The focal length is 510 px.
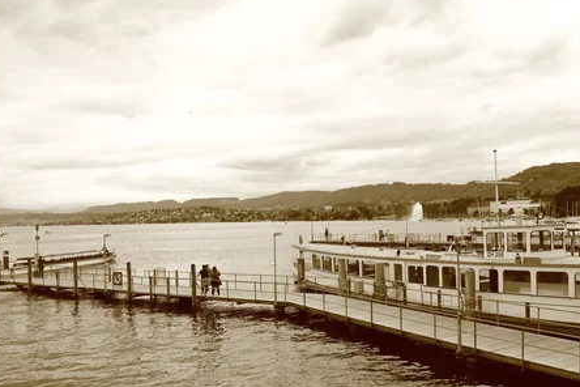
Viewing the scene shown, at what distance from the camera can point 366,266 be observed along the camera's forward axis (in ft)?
102

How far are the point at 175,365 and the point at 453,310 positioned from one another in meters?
13.4

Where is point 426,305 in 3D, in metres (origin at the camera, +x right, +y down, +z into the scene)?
(7.11, 5.83, 26.06)

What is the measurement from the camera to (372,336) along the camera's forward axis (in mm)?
25617

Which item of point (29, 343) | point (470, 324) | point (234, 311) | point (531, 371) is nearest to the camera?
point (531, 371)

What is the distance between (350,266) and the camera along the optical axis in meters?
32.4

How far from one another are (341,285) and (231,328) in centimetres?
741

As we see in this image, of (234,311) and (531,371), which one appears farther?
(234,311)

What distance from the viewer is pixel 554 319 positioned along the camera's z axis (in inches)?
815

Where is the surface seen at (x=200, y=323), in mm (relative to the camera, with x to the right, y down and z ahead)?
(-5402, 7913, 30986)

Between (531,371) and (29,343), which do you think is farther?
(29,343)

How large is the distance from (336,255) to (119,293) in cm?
1896

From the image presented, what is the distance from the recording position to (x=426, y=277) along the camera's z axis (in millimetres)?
26468

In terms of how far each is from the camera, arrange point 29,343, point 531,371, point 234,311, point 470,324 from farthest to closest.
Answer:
point 234,311 → point 29,343 → point 470,324 → point 531,371

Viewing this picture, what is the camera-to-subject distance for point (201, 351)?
24911 mm

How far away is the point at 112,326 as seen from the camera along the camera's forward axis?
3113 cm

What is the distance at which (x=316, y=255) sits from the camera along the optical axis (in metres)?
36.7

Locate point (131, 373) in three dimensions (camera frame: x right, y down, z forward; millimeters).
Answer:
(-6747, 7681, 21856)

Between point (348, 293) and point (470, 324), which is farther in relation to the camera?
point (348, 293)

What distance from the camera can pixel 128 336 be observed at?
2834 centimetres

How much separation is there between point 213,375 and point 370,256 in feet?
40.6

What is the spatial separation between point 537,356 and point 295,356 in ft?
33.9

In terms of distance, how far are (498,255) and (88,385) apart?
751 inches
